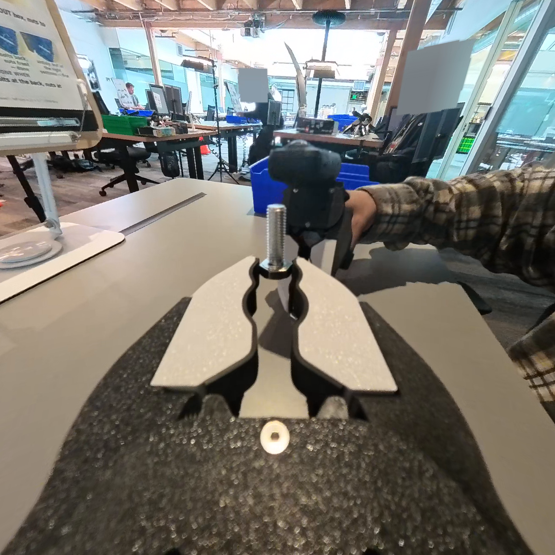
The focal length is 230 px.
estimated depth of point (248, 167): 173.6 inches
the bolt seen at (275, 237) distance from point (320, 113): 193.6 inches
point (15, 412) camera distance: 7.1 inches
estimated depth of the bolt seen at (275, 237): 4.6 inches
